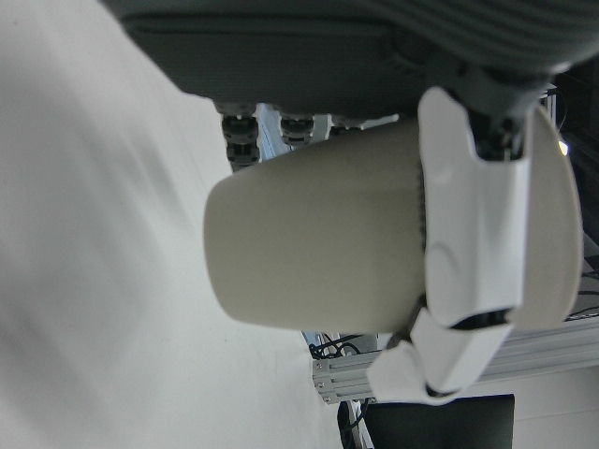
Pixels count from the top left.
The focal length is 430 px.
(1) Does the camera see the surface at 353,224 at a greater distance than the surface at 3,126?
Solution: No.
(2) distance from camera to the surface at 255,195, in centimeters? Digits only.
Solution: 12.0
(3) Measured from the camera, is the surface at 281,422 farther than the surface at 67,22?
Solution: Yes.
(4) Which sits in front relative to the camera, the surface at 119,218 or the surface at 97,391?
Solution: surface at 97,391
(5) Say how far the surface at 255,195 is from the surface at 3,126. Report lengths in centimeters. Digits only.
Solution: 13.0
